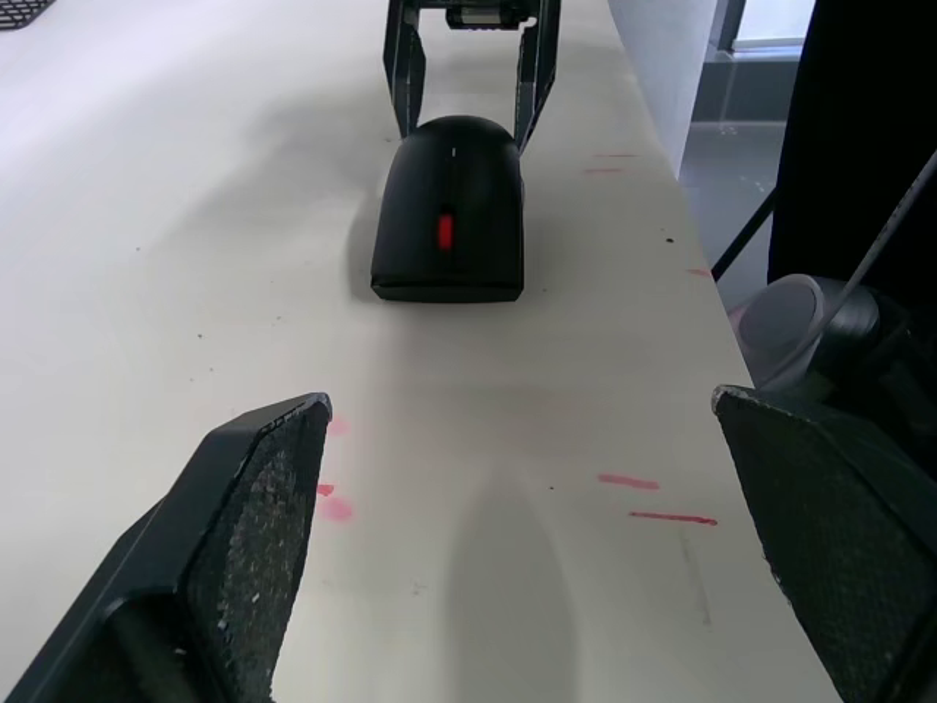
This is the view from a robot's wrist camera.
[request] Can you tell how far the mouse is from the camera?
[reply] 8.7 inches.
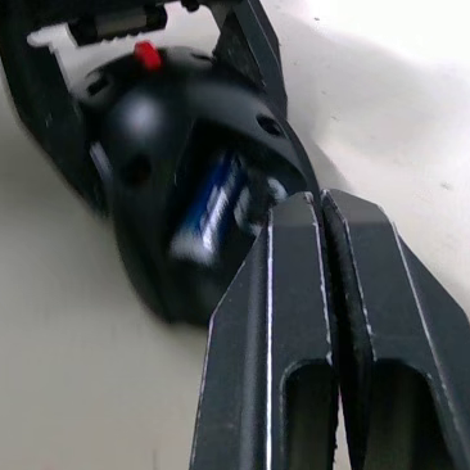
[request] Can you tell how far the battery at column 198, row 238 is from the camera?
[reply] 5.3 inches.
